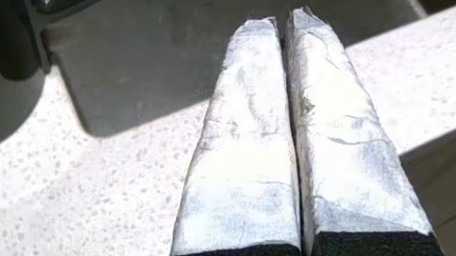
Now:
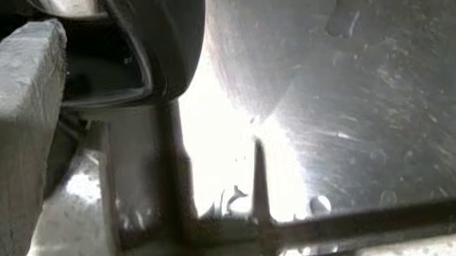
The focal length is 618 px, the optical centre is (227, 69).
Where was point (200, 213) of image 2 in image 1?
hidden
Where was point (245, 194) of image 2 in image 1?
hidden
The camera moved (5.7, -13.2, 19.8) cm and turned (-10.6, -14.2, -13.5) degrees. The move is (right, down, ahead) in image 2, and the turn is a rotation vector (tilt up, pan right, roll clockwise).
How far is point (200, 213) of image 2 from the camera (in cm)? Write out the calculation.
In image 1: hidden, so can't triangulate
Depth ≈ 48.5 cm
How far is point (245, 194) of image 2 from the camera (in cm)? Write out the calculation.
In image 1: hidden, so can't triangulate
Depth ≈ 48.9 cm
